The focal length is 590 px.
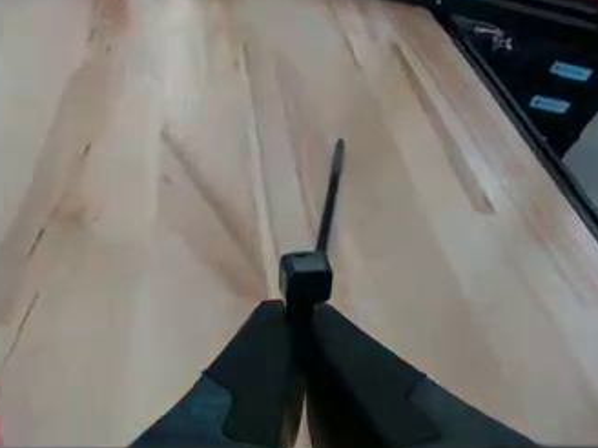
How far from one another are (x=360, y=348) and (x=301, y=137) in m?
0.265

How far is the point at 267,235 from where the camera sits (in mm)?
269

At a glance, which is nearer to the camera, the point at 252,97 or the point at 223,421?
the point at 223,421

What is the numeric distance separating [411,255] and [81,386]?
0.167m

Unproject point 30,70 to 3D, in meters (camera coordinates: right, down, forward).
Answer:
(-0.146, -0.084, 0.306)

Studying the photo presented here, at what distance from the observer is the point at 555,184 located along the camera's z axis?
1.287 feet

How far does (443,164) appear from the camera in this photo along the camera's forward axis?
1.205 ft

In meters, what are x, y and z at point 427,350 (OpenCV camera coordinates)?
(0.052, 0.052, 0.249)

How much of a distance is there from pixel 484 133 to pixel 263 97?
159mm

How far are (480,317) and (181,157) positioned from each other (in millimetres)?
160

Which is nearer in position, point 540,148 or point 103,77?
point 103,77

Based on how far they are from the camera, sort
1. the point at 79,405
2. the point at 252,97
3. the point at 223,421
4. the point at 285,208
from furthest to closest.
the point at 252,97 → the point at 285,208 → the point at 79,405 → the point at 223,421

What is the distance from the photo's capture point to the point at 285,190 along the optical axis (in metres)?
0.298

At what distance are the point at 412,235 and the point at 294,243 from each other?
2.68 inches

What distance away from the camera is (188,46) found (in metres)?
0.382

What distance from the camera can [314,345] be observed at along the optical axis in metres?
0.089

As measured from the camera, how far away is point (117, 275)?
0.736ft

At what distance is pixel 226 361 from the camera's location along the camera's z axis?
0.079m

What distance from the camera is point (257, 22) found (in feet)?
1.457

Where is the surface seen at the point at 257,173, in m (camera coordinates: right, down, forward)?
(-0.022, -0.026, 0.301)

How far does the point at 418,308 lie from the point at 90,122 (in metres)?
0.182

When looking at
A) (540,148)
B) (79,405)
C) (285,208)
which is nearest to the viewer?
(79,405)

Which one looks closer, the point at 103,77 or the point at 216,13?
the point at 103,77
